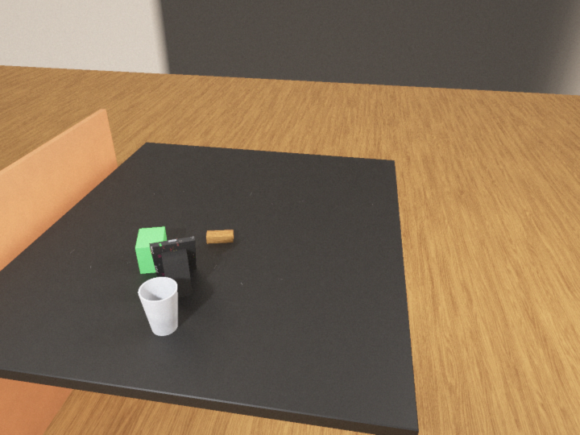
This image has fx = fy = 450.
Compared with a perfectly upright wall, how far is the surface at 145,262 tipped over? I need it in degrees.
~0 degrees
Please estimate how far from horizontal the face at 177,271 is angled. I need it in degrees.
~90 degrees
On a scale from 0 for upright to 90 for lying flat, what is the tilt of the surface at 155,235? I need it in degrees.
~90 degrees
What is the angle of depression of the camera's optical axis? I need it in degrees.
~32 degrees
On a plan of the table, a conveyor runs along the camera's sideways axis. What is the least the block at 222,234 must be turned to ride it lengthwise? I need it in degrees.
~5 degrees
